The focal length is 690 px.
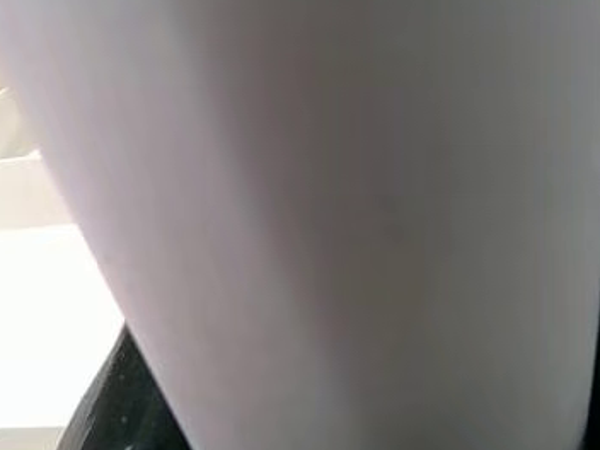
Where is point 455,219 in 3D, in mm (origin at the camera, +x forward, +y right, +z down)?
(51, 12, 0)

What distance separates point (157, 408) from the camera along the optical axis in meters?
0.063

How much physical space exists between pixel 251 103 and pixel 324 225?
1.1cm

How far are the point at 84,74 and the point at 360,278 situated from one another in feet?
0.080

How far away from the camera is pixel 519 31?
4.4 cm

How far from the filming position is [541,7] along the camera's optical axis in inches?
1.72

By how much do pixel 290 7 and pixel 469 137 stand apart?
0.62 inches

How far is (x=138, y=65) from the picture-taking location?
4.4cm

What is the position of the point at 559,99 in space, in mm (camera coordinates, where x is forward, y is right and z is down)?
(49, 19, -9)

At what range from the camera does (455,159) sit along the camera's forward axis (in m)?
0.048

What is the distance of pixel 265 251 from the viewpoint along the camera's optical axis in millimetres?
51

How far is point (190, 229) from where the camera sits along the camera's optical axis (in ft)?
0.170

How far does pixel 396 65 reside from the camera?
4.3 cm

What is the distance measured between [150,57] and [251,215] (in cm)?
1.3

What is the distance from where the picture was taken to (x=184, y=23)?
4.1cm

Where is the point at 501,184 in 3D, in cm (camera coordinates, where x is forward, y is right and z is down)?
(5.1, 1.5, -0.3)
